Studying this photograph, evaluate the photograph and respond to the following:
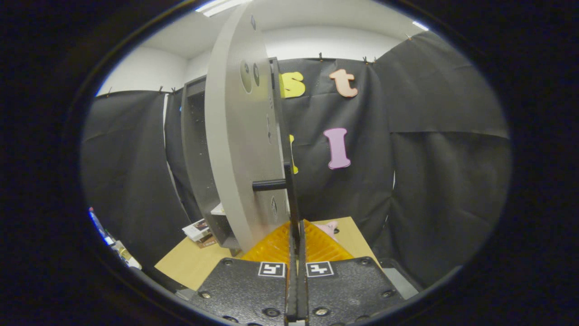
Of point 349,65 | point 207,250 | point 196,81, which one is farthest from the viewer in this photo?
point 349,65

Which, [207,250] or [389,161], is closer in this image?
[207,250]

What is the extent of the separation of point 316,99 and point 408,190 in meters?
0.973

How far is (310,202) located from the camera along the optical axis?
1036mm

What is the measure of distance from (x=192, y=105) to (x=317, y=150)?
79.6 centimetres

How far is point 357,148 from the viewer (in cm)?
94.1

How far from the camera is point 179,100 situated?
0.874m

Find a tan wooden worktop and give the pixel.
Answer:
(194,262)

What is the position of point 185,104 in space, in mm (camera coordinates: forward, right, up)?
(406, -430, 275)

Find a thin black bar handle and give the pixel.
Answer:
[289, 190]

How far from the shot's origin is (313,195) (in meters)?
1.024

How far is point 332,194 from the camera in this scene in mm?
1016

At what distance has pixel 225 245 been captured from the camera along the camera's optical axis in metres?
0.535

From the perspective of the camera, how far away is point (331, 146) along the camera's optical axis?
3.085ft

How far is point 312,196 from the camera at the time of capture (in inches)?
40.38

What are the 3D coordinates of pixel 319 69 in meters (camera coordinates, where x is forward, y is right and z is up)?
(0.851, 0.190, 0.816)

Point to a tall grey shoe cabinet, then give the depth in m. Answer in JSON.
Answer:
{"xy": [196, 158], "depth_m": 0.493}

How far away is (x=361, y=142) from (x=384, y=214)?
2.410 feet

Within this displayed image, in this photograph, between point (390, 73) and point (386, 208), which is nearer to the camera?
point (390, 73)

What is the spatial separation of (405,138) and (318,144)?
61.3 cm
